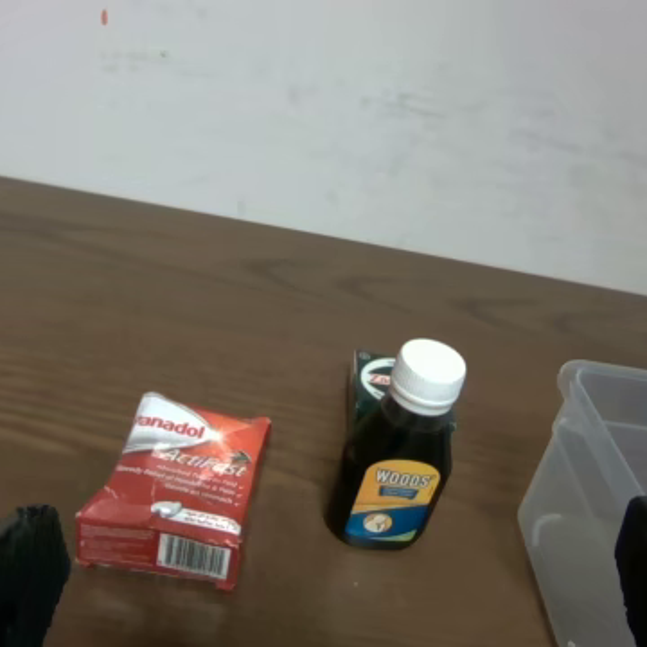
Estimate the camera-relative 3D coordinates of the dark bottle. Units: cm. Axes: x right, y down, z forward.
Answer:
3.1, 5.5, 25.9
